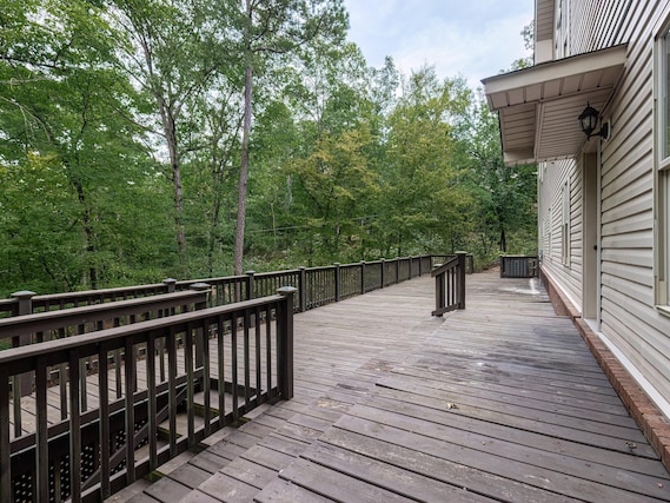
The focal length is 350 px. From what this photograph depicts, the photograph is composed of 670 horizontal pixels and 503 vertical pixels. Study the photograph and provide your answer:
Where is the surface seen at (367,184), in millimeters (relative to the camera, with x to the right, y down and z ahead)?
(1358, -2708, 14150)

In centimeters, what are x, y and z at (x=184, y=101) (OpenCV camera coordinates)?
(-468, -466, 1118)

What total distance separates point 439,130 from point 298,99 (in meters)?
6.40

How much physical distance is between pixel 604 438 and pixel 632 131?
2.10 meters

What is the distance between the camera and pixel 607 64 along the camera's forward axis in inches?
105

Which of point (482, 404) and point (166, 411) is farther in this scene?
point (166, 411)

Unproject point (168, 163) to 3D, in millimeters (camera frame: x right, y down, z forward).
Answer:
(-5323, -2844, 11573)

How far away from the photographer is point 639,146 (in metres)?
2.29

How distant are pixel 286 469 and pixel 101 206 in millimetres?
8025

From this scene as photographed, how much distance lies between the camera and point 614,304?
9.68ft

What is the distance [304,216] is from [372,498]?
1376cm

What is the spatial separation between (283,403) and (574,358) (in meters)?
2.67

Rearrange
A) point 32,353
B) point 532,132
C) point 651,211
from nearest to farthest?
point 32,353 → point 651,211 → point 532,132

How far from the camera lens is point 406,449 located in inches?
74.2

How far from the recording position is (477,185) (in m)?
20.4

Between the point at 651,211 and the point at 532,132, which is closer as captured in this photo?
the point at 651,211

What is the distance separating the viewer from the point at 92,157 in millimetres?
7890

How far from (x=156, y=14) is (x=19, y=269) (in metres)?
7.66

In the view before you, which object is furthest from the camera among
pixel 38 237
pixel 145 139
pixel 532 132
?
pixel 145 139

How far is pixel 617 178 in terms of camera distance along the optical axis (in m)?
2.87

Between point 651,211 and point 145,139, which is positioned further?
point 145,139

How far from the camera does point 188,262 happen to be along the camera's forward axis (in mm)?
10716

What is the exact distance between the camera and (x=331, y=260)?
1503 centimetres
